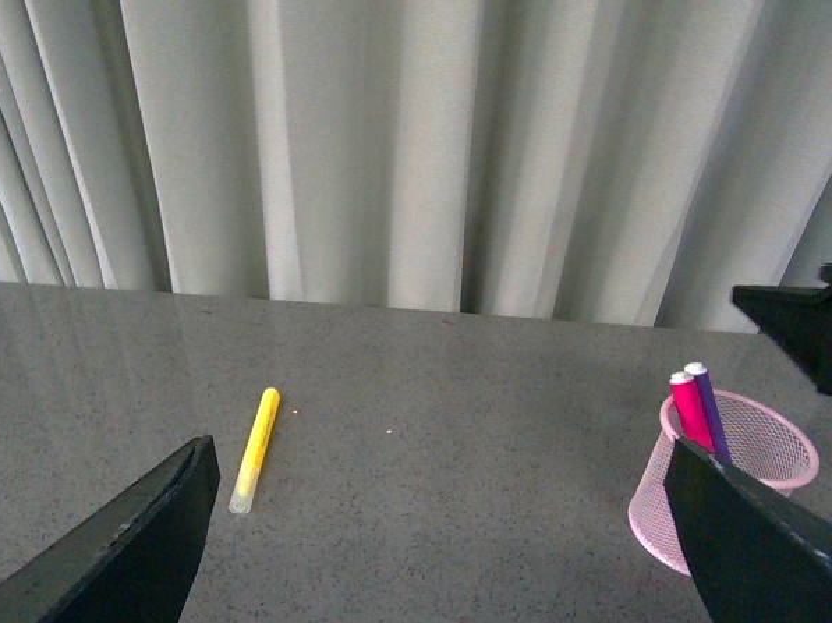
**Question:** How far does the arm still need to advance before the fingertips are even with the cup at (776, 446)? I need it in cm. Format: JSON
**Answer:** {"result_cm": 19.9}

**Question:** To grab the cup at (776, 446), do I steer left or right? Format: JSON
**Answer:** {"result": "right"}

